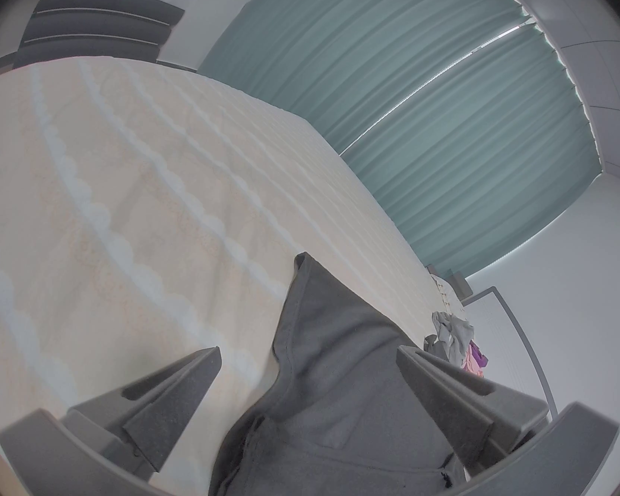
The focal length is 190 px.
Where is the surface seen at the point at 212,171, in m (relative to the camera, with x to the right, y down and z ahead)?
(-0.111, -0.088, 0.200)

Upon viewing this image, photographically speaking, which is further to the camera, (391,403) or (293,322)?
(391,403)

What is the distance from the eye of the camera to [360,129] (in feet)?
4.516

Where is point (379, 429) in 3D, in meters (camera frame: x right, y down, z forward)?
(0.078, 0.200, 0.154)

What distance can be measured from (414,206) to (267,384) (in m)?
1.759

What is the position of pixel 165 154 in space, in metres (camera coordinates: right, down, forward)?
(-0.148, -0.098, 0.159)

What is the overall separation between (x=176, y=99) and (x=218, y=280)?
305 millimetres

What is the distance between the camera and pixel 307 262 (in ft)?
0.727

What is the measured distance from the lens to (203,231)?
152 millimetres

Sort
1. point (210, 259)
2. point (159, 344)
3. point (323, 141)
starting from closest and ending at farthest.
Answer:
1. point (159, 344)
2. point (210, 259)
3. point (323, 141)

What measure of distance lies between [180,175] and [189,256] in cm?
9.0

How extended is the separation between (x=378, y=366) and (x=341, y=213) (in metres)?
0.335

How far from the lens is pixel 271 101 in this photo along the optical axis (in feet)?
4.730

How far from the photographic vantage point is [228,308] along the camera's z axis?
133 mm

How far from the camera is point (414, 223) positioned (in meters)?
1.602

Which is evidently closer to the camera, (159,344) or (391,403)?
(159,344)

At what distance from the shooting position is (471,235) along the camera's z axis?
1.513 meters

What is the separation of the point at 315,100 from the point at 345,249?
1575 mm

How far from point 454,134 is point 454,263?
1.221m

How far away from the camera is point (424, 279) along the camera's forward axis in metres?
0.995

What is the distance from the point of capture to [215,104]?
310mm

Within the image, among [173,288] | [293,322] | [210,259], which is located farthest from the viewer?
[293,322]

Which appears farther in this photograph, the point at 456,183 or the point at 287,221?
the point at 456,183
